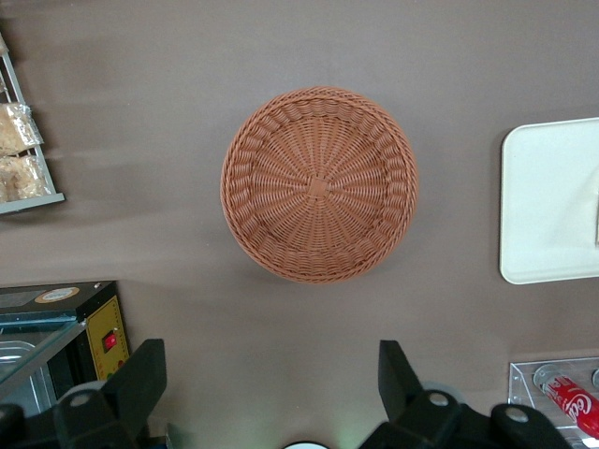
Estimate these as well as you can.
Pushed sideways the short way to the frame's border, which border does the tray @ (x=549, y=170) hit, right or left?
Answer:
right
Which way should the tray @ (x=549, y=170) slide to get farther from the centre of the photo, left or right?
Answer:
right
